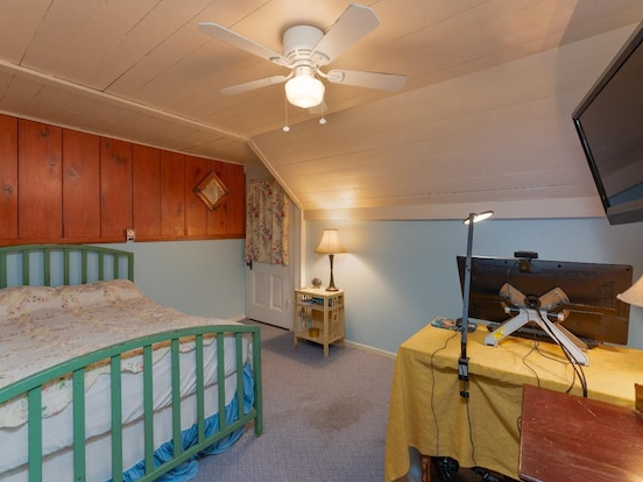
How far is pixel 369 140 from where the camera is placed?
8.41 ft

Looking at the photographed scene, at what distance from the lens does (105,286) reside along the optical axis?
2.83 m

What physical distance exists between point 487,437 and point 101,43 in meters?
2.69

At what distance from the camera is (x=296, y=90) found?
1.42m

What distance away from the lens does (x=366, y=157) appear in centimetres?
273

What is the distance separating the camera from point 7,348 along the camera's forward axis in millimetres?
1720

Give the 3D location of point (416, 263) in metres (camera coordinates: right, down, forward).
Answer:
(0.91, 0.21, 3.05)

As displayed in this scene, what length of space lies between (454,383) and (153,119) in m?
2.88

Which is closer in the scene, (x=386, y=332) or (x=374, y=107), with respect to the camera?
(x=374, y=107)

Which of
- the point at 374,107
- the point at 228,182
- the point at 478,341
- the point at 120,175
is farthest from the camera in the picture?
the point at 228,182

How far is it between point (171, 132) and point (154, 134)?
237 mm

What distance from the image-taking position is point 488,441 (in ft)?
4.83

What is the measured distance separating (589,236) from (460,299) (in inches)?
39.9

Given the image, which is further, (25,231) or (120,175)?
(120,175)

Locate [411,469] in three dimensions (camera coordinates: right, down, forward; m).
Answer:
(0.51, 1.29, 1.81)

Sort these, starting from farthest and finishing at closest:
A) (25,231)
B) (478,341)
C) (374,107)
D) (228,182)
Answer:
1. (228,182)
2. (25,231)
3. (374,107)
4. (478,341)

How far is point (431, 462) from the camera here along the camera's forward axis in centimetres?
167

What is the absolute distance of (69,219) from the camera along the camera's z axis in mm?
2950

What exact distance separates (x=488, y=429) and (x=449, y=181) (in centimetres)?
176

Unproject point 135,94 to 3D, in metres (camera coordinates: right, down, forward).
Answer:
(-1.29, -1.02, 2.20)

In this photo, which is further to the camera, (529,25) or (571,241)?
(571,241)

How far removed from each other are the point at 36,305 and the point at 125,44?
2086 mm

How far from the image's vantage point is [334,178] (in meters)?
3.15
